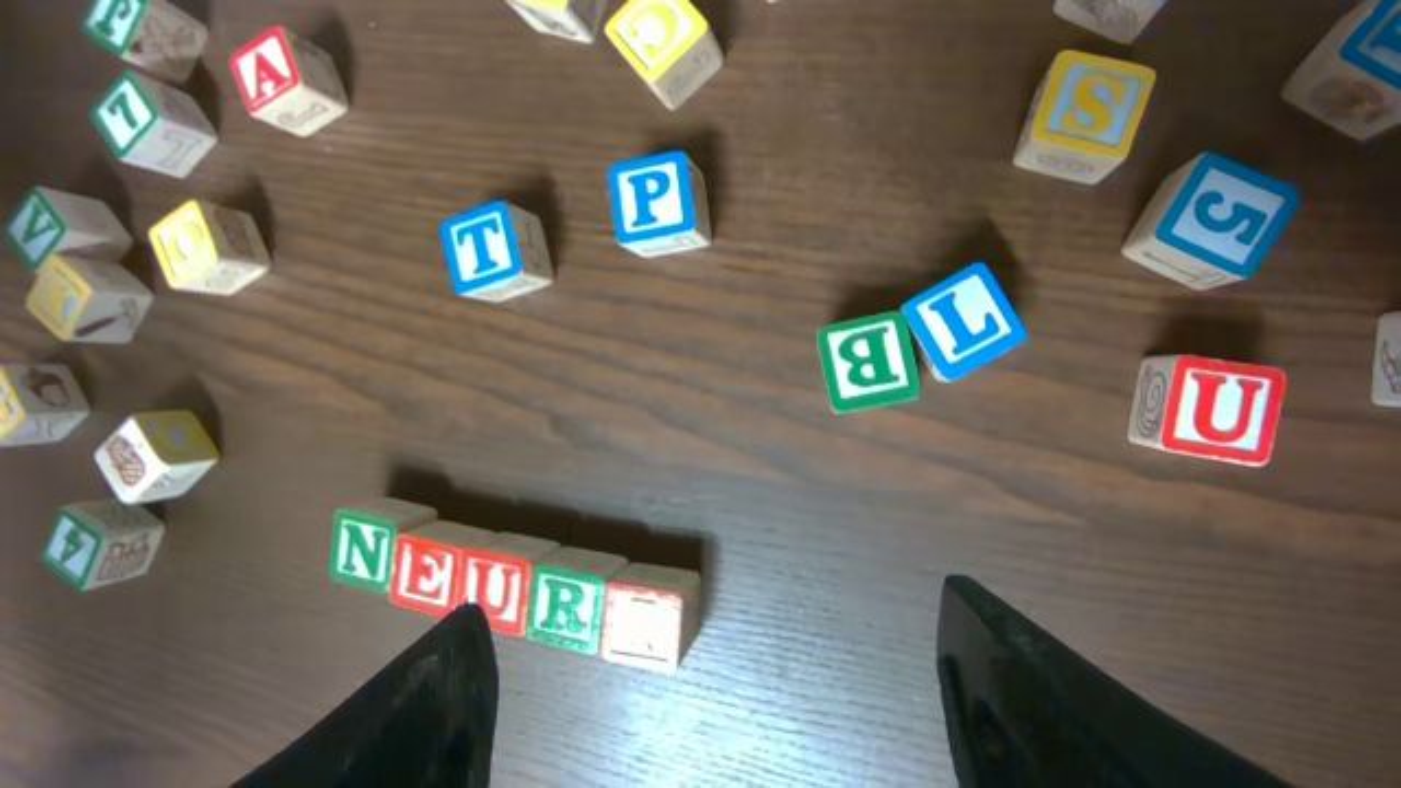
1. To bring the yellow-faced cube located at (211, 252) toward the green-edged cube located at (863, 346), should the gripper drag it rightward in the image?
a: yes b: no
a
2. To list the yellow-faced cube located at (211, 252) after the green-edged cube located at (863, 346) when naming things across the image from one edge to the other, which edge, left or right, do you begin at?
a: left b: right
b
